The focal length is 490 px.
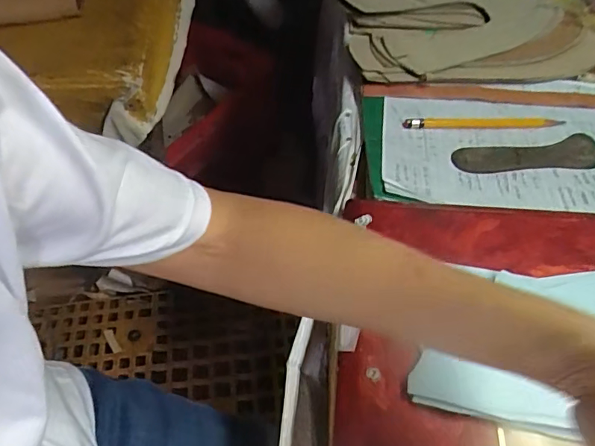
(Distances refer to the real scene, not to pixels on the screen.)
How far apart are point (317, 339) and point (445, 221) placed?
0.151 m

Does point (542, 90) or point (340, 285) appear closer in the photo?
point (340, 285)

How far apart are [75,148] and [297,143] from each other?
1.131m

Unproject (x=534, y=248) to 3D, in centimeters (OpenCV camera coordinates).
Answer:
(19.9, 2.2, 41.1)

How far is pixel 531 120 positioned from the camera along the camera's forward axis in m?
0.566

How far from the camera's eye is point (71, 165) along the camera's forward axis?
20.9 cm

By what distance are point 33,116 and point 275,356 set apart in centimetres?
93.8

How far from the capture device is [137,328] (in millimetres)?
1116

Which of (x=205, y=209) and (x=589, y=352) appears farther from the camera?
(x=205, y=209)

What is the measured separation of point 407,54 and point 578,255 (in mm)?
338

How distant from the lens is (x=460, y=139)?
0.537 metres

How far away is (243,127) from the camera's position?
1.370 meters

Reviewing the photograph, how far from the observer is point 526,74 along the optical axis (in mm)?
622

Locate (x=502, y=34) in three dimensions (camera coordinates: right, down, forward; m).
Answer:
(0.279, -0.257, 0.673)

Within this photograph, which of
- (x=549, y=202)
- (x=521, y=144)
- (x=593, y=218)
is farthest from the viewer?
(x=521, y=144)

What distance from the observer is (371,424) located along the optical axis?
1.061 feet

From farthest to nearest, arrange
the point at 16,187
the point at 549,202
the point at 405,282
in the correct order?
the point at 549,202
the point at 405,282
the point at 16,187

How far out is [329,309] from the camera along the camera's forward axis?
0.279m

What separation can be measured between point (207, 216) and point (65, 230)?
2.99 inches

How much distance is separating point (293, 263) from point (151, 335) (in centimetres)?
92.0

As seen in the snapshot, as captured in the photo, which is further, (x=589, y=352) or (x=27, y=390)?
(x=27, y=390)

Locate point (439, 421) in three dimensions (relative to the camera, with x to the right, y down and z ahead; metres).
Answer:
(0.093, 0.130, 0.321)

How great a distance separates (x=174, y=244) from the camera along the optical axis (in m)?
0.264
